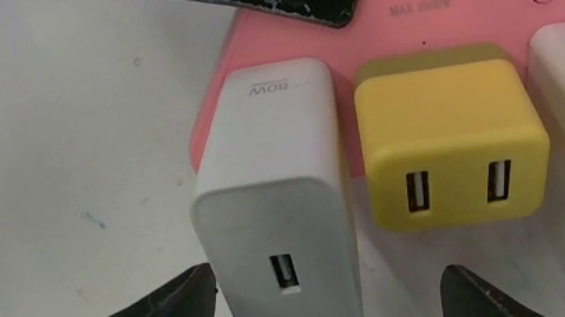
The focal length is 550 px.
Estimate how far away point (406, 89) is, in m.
0.13
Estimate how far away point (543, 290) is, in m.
0.19
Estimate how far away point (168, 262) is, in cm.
25.0
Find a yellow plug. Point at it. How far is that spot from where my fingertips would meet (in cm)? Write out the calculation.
Where the fingertips would meet: pixel (327, 279), depth ≈ 14.9 cm
Yellow plug: pixel (454, 141), depth ≈ 11.4 cm
Forward = object depth − fingertip depth = 11.4 − 14.9 = -3.5 cm
Right of the fingertips ≈ 2.7 cm
Down from the fingertips ≈ -3.3 cm
Straight-line distance = √(forward² + right² + down²) = √((-3.5)² + 2.7² + (-3.3)²) = 5.5 cm
